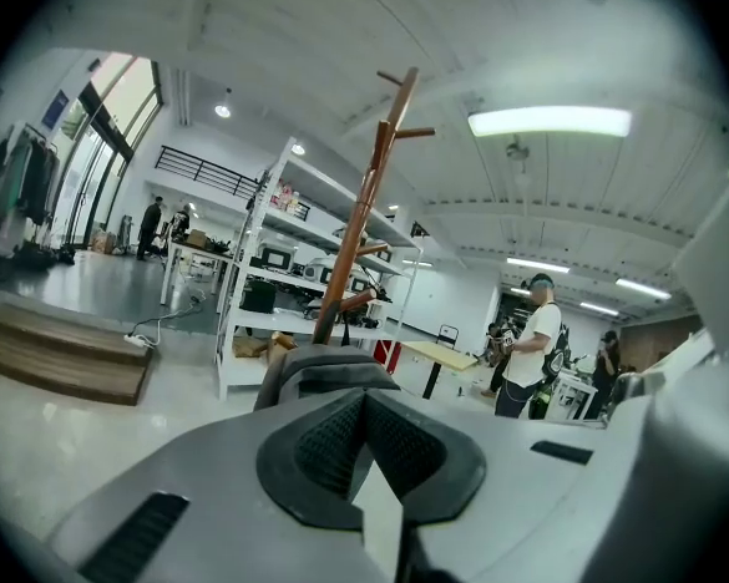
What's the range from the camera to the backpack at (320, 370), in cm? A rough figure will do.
23
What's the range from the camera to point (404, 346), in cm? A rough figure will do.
172
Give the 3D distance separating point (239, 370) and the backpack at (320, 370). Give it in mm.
1470
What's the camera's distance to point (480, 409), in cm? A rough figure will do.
204
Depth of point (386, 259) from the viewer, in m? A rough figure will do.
2.14
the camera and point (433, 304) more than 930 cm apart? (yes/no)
no
